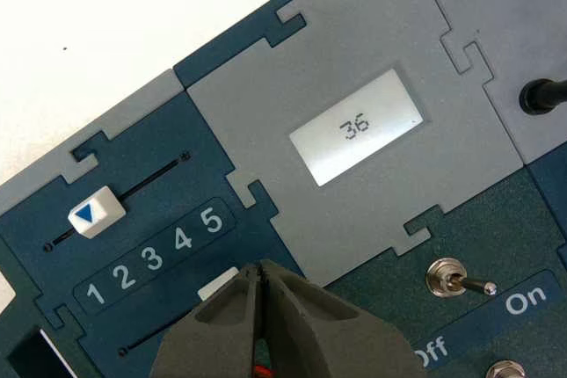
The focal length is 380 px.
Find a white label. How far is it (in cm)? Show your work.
Pixel: (375, 114)
Opposite edges: (303, 160), (408, 94)
Size in pixels = √((408 − 303)² + (160 − 94)²) = 124 px
Actual size ≈ 4.9 cm
Distance = focal length × actual size ÷ size in pixels = 380 × 4.9 ÷ 124 = 15.0 cm
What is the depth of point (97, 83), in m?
0.237
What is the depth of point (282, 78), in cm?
15.0
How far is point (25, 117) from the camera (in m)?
0.241
